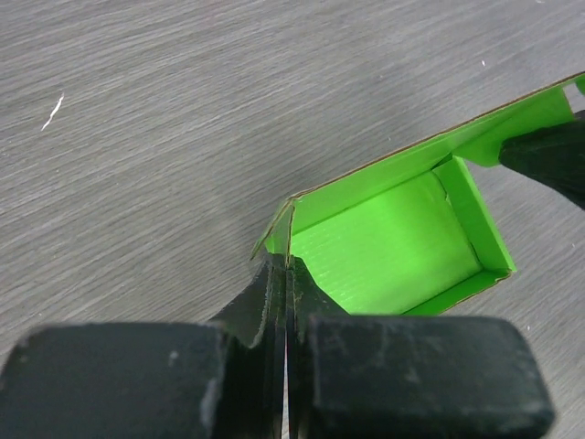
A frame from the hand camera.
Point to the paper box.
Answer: [385, 242]
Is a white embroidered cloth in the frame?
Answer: No
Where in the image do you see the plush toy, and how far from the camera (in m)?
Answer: I can't find the plush toy in this picture.
